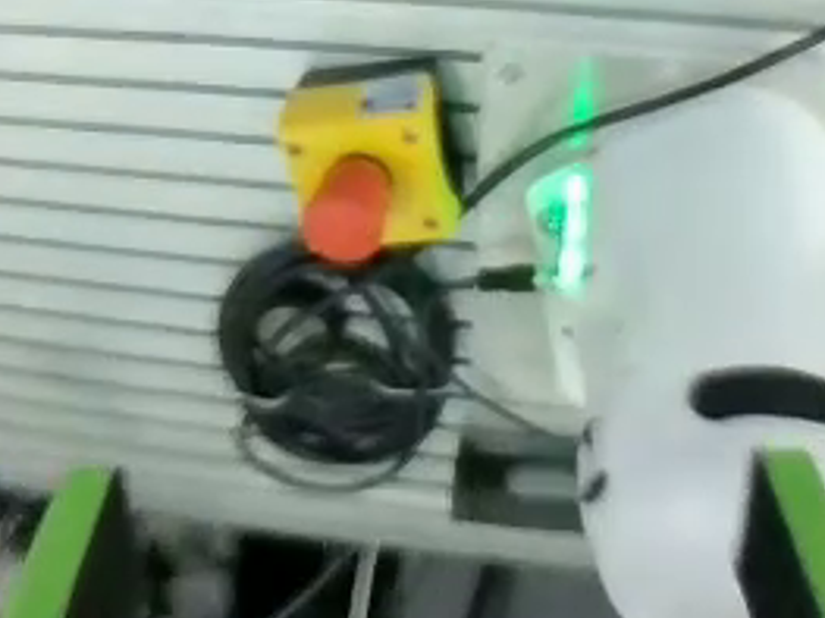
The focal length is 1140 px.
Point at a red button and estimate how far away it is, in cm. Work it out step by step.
Location: (343, 224)
Edge pixels: (331, 262), (366, 158)
Apparent size = √((366 − 331)² + (262 − 158)²) = 110 px
Actual size ≈ 5.0 cm
Distance from the camera = focal length × actual size / apparent size = 1140 × 5.0 / 110 = 51.8 cm
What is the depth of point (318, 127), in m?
0.533
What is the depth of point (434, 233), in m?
0.551
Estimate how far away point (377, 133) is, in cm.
52.7
